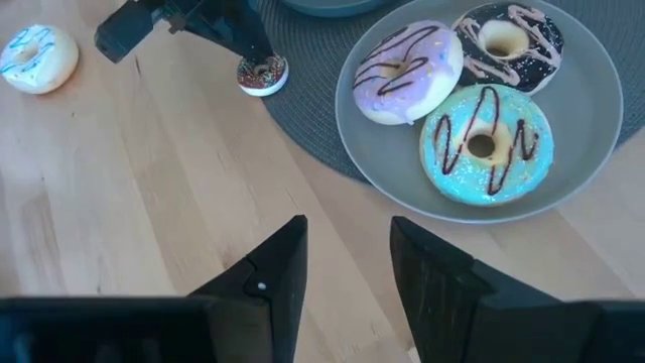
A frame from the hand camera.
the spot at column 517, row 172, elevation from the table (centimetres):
3.6
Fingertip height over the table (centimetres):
14.2
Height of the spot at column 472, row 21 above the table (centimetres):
3.3
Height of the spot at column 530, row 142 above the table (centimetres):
4.0
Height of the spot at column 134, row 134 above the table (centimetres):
0.0
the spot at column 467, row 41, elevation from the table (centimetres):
3.4
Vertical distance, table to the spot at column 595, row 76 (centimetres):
1.7
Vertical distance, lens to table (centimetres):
25.1
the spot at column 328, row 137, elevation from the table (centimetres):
0.0
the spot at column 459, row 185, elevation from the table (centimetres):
3.0
